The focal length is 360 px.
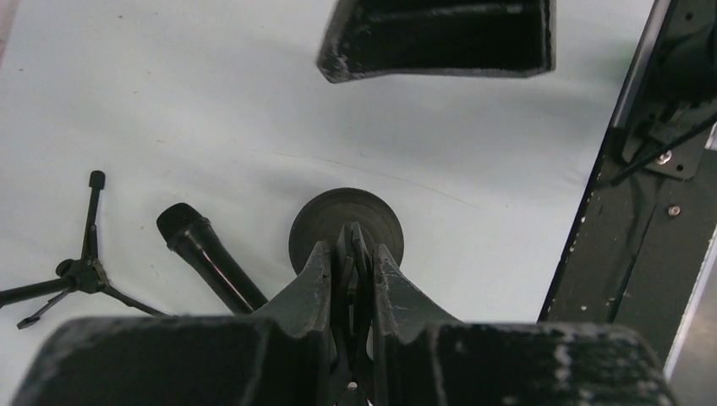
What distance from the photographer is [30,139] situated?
1.468 feet

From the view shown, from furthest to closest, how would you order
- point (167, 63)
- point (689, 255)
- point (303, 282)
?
point (167, 63)
point (689, 255)
point (303, 282)

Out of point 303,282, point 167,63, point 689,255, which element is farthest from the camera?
point 167,63

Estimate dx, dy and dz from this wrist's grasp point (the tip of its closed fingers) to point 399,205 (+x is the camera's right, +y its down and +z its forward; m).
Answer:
(0.043, -0.016, 0.244)

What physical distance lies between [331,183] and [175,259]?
20.6 cm

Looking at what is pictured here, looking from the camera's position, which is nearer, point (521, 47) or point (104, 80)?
point (521, 47)

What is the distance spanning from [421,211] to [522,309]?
14.7 cm

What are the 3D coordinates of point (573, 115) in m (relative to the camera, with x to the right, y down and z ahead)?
(0.218, -0.090, 0.371)

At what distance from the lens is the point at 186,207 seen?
39.4 centimetres

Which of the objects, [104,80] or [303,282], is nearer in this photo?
[303,282]

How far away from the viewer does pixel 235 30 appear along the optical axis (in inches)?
16.27

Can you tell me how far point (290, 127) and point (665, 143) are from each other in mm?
381

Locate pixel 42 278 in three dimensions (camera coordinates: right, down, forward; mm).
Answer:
(-394, 93, 446)

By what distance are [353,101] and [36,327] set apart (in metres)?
0.477

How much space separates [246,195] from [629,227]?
1.328 feet

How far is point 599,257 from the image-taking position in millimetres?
366

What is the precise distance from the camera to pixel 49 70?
1.455 ft

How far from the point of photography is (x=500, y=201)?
0.381 metres

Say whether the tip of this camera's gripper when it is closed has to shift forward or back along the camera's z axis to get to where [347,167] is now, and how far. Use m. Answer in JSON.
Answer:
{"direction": "forward", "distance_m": 0.250}

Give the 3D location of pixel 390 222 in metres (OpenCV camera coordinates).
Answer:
(0.028, 0.018, 0.352)

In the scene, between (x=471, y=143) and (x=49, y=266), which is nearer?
(x=471, y=143)

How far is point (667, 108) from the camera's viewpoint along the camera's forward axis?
0.351 m

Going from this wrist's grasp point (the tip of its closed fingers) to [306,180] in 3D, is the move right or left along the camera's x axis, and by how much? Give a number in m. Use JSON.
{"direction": "left", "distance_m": 0.059}

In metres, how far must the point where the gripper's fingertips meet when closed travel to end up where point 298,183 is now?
0.268

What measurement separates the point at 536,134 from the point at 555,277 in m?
0.149

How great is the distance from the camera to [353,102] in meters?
0.398

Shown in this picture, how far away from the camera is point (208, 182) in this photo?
41.9 centimetres
